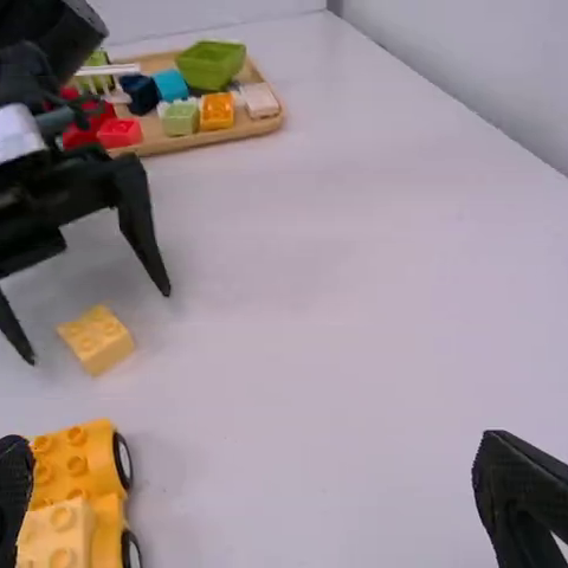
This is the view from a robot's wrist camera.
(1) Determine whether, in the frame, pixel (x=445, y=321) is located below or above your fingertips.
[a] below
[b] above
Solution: b
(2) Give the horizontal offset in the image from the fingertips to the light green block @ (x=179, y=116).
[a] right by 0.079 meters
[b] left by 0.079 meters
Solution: b
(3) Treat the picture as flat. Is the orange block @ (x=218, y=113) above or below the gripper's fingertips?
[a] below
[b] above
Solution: b
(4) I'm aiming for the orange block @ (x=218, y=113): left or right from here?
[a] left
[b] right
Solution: a
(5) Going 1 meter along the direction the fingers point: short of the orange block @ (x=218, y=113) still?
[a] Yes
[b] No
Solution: b
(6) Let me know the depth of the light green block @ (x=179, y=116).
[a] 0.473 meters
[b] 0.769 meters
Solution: a
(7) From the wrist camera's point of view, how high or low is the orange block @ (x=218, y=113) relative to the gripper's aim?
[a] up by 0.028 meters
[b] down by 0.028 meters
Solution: a
